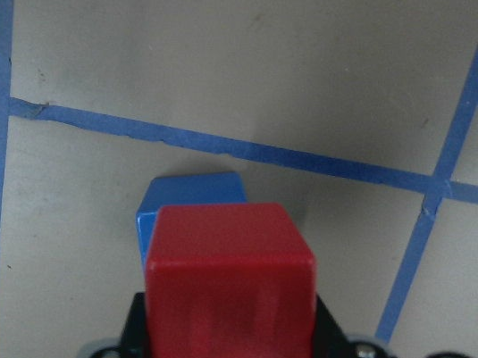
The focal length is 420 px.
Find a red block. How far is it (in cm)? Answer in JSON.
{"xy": [230, 267], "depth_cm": 12.0}
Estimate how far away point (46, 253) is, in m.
0.242
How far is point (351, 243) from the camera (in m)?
0.234
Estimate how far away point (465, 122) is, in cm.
21.4
